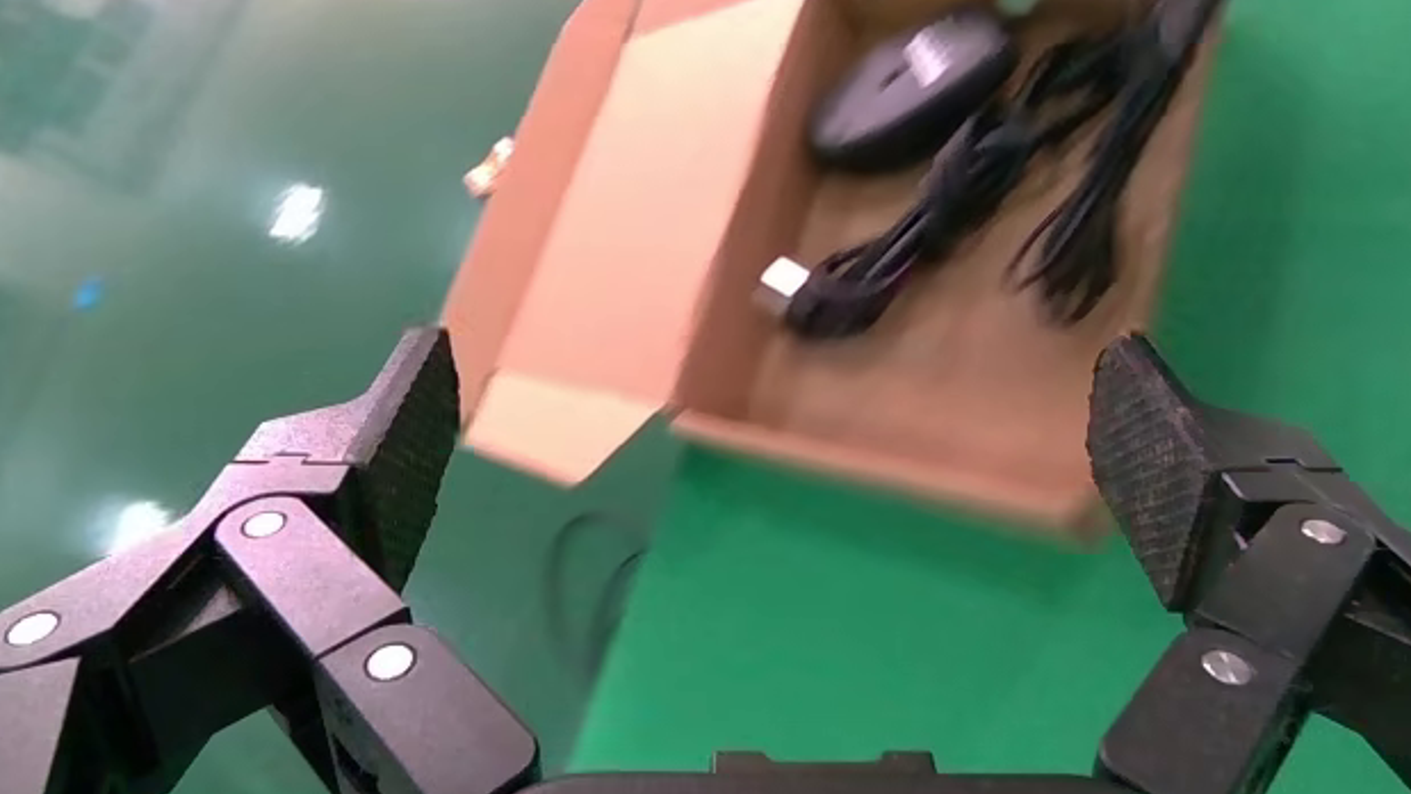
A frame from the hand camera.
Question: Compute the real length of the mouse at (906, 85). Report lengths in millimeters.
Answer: ~102 mm

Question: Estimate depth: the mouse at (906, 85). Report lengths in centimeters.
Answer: ~46.0 cm

